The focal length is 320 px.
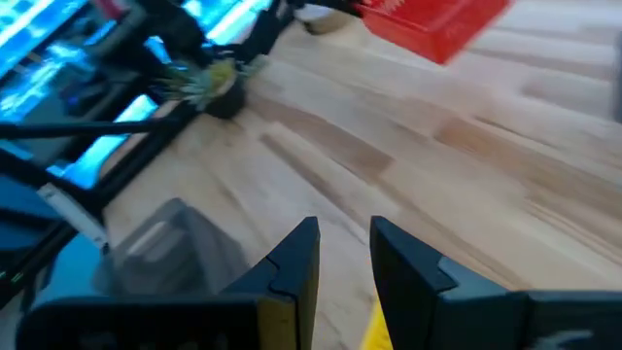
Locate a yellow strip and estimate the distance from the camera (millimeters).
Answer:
(374,326), 214 millimeters

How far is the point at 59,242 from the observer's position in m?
0.649

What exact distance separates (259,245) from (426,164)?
22.4 cm

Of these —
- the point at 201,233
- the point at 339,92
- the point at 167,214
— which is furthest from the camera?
the point at 339,92

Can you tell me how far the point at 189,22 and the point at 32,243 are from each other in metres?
0.581

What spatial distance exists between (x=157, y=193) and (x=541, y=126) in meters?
0.590

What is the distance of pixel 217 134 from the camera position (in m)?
0.594

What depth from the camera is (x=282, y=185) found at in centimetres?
44.0

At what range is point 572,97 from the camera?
0.313 metres

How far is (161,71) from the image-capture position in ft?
1.949

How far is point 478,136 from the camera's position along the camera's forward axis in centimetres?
33.9

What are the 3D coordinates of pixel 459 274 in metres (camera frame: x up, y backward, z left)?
(-0.021, -0.066, -0.030)

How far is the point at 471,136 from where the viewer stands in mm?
343

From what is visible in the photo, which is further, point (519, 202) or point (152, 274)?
point (152, 274)

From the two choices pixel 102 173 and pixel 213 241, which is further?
pixel 102 173

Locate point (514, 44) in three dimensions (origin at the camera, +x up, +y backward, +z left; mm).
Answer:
(161, -381, -242)

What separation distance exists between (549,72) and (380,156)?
0.202 meters

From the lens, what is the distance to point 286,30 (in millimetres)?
691
